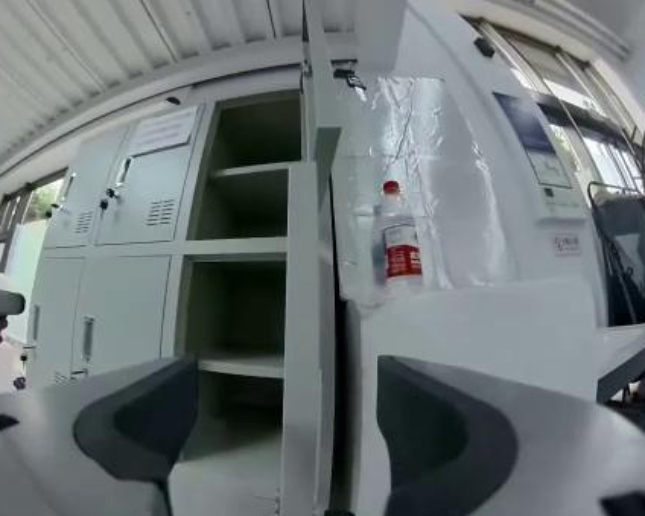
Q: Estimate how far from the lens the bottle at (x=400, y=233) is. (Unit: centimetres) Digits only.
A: 41.1
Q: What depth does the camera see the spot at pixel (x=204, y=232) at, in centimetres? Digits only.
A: 48.5
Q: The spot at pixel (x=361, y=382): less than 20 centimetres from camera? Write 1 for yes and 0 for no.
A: 0
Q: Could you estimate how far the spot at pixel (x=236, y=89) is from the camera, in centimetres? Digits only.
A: 116.0
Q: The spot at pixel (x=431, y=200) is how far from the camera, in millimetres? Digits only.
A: 519
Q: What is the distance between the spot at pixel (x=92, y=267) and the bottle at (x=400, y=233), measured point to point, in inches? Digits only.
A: 27.7
